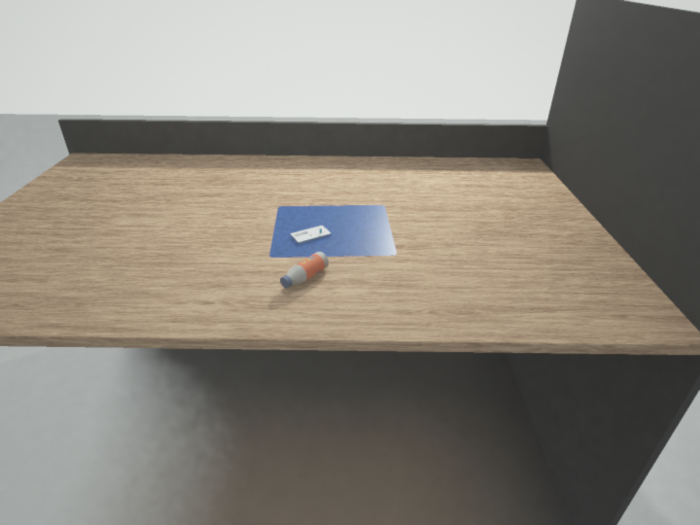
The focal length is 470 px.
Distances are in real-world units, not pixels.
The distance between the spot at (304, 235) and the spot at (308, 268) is 22 centimetres.
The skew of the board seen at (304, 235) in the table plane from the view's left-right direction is 30 degrees.
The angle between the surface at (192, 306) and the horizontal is 0 degrees.
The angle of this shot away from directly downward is 57 degrees.
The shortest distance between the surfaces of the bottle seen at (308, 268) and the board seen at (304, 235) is 11 centimetres.
